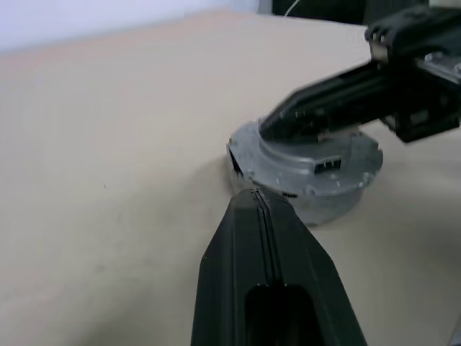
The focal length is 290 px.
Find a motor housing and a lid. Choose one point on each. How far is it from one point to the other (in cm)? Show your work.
Motor housing: pixel (325, 205), depth ≈ 15.6 cm
Lid: pixel (306, 156), depth ≈ 16.4 cm
Gap across the image ≈ 2.9 cm
Depth gap = 16.4 - 15.6 = 0.8 cm
Total distance = √(gap across the image² + depth gap²) = √(2.9² + 0.8²) = 3.0 cm
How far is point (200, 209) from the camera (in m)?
0.183
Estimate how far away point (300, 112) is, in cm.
15.8
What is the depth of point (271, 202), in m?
0.082
